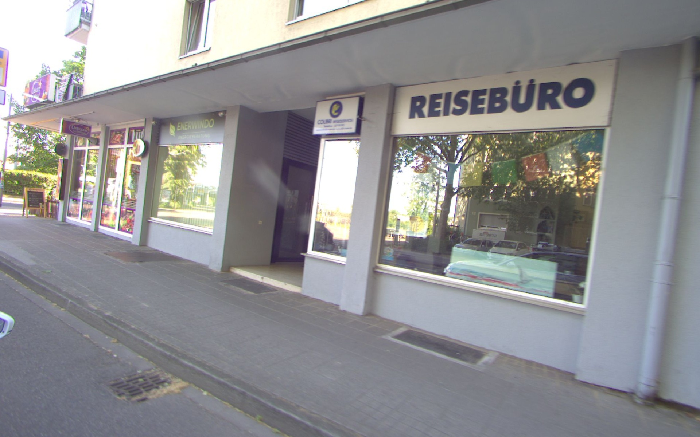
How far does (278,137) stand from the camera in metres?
7.79

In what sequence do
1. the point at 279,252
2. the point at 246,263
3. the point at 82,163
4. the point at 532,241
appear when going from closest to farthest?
1. the point at 246,263
2. the point at 279,252
3. the point at 532,241
4. the point at 82,163

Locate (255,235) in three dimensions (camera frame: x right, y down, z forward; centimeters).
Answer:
(-203, 14, 756)

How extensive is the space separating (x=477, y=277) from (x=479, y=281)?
0.17ft

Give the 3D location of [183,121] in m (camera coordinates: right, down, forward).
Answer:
(-3.97, -2.44, 8.48)

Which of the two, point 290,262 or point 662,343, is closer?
point 662,343

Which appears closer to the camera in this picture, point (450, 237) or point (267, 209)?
point (267, 209)

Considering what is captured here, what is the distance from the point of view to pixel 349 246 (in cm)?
556

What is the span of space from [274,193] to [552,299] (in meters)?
5.75

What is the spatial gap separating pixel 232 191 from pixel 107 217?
6.09 metres

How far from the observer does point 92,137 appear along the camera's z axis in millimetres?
11658

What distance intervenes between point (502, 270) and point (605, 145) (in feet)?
5.39

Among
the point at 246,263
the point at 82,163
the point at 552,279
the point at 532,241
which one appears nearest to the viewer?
the point at 552,279

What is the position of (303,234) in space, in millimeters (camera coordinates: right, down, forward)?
(-1227, 146, 9182)

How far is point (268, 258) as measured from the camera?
794 cm

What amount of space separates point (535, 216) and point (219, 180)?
7.94 m

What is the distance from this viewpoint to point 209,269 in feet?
23.7

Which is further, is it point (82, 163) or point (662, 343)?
point (82, 163)

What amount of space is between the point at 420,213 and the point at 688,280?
8.88ft

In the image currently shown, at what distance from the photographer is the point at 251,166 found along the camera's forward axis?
733 centimetres

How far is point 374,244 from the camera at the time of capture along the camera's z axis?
5.06m

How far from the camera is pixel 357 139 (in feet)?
18.0

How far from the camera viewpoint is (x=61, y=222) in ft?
41.7
